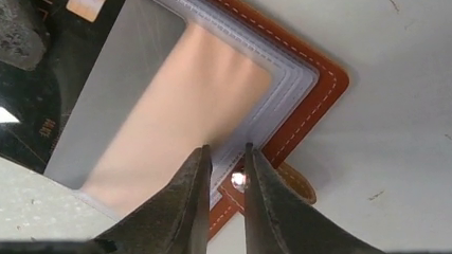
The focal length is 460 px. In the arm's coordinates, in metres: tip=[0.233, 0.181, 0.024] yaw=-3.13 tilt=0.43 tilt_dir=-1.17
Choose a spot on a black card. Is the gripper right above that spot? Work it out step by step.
Black card: pixel (16, 77)
Spot straight below the gripper: (226, 153)
Gap right in the picture ≈ -0.068 m
Gap up in the picture ≈ 0.024 m
Picture right, in the arm's axes = (cos(yaw), sin(yaw)) = (cos(-3.13), sin(-3.13)) = (-1.000, -0.012)
Picture up, in the arm's axes = (-sin(yaw), cos(yaw)) = (0.012, -1.000)
Move = gap right * picture right + gap up * picture up = -0.068 * (-1.000, -0.012) + 0.024 * (0.012, -1.000) = (0.068, -0.023) m
Target = tip + move = (0.233, 0.181) + (0.068, -0.023) = (0.301, 0.158) m
Distance to move = sqrt(0.068^2 + (-0.023)^2) = 0.072 m
Lined up (within 0.02 m)? 0.072 >= 0.02, so no
